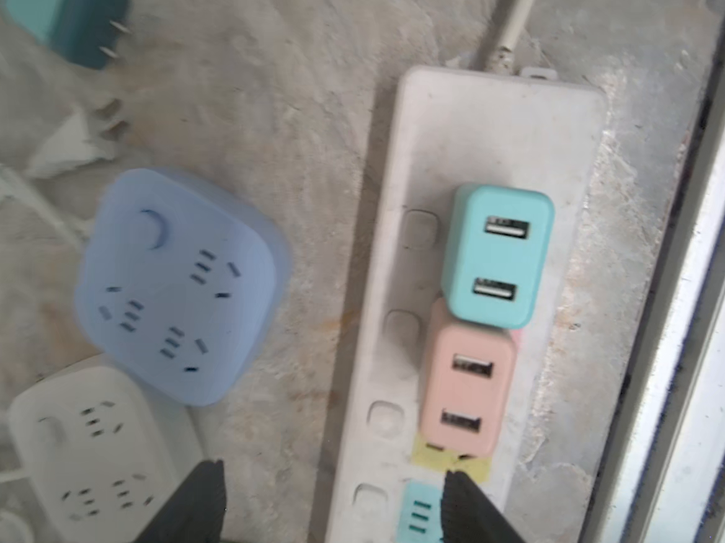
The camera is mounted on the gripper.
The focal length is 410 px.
Is it the white power strip or the pink plug at [466, 391] that is farther from the gripper's fingertips? Answer: The white power strip.
Using the teal plug at [499, 256] as the origin, is the white power strip up or down along the image's vertical axis? Answer: Up.
Looking at the image, is the blue cube socket to the left or to the right of the gripper's fingertips? Answer: Left.
For the teal plug at [499, 256], the stationary target, which direction must the blue cube socket be moved horizontally in the image? Answer: Right.
Down or up: in the picture, where is the blue cube socket compared with the white power strip? Answer: Down.
The pink plug at [466, 391] doesn't move, so does the blue cube socket have to travel farther from the camera or closer to the camera to get to it? Answer: Closer.
